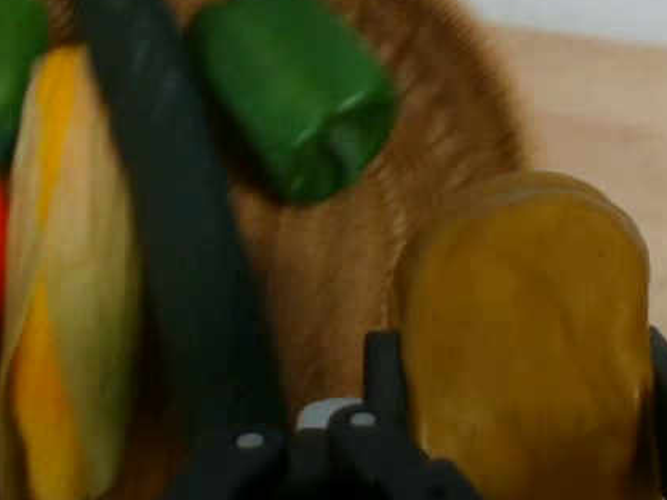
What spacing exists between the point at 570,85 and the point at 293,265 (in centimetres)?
16.3

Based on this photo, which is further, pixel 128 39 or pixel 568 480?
pixel 128 39

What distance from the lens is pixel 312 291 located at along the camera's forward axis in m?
0.421

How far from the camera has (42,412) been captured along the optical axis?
0.345 meters

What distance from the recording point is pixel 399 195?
423 millimetres

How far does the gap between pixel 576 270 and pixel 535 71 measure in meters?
0.313

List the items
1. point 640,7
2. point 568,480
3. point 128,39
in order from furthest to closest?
point 640,7, point 128,39, point 568,480

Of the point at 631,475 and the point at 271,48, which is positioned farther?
the point at 271,48

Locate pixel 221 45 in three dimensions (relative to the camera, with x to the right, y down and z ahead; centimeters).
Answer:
(-4.4, -8.1, 38.4)

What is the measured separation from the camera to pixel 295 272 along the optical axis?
42.3cm

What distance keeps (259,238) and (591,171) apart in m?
0.157

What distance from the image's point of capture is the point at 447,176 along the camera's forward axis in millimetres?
408

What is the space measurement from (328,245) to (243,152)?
0.181 ft

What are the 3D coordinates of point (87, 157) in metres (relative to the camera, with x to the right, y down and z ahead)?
(-0.087, -0.033, 0.347)

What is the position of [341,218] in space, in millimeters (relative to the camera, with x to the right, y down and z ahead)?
(4, -14, 429)

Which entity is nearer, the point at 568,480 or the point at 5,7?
the point at 568,480

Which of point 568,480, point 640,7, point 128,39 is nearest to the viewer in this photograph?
point 568,480

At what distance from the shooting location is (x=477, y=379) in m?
0.167

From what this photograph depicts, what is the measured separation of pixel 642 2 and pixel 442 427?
0.382 metres

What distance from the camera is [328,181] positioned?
1.363ft

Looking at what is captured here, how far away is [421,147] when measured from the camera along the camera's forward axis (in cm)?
41.3

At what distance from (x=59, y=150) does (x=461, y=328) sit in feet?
0.719

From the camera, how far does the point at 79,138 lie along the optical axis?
0.348m
